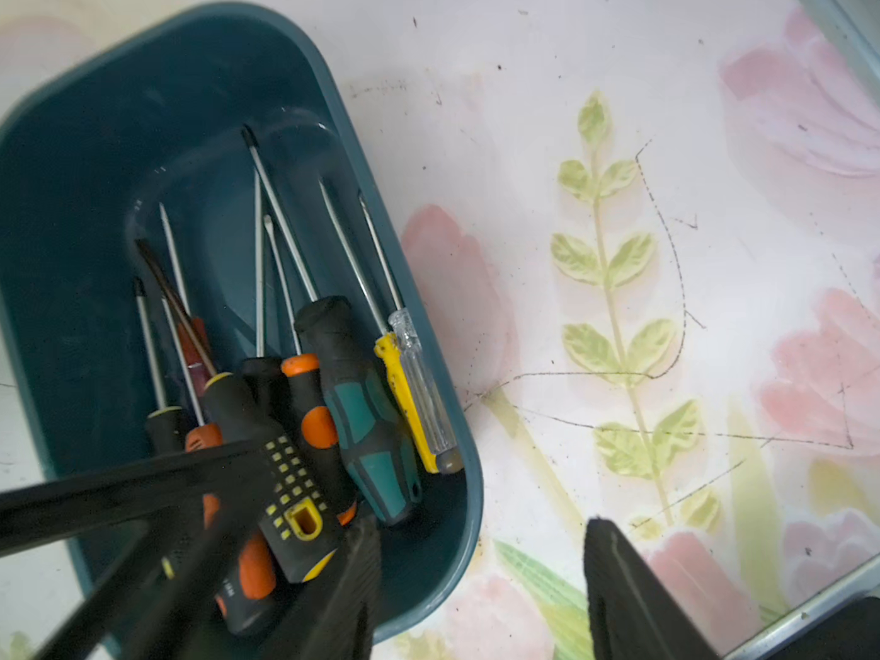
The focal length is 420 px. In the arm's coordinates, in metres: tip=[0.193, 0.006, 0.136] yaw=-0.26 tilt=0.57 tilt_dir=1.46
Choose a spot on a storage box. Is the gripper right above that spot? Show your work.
Storage box: at (75, 196)
Spot straight below the gripper: (502, 437)
Error right in the image ≈ -0.217 m
Error up in the image ≈ 0.113 m
Image right, in the arm's axes = (cos(yaw), sin(yaw)) = (cos(-0.26), sin(-0.26)) = (0.966, -0.257)
Image up, in the arm's axes = (-sin(yaw), cos(yaw)) = (0.257, 0.966)
Move = error right · image right + error up · image up = -0.217 · (0.966, -0.257) + 0.113 · (0.257, 0.966) = (-0.181, 0.165) m
New position = tip + move = (0.193, 0.006) + (-0.181, 0.165) = (0.012, 0.171) m
Length of the move = √((-0.181)² + 0.165²) = 0.245 m
Lined up (within 0.02 m)? 0.245 ≥ 0.02, so no
